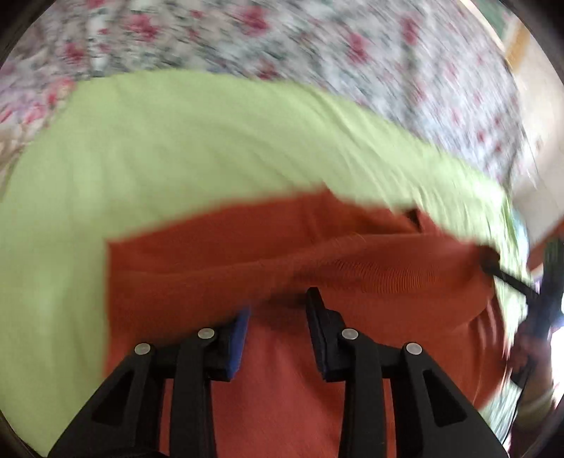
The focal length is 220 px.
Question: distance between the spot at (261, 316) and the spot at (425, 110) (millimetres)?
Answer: 430 millimetres

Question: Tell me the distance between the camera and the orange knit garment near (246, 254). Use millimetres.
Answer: 155 millimetres

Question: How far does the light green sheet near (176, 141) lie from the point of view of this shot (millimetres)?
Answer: 182 millimetres

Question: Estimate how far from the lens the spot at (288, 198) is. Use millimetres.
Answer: 185 millimetres

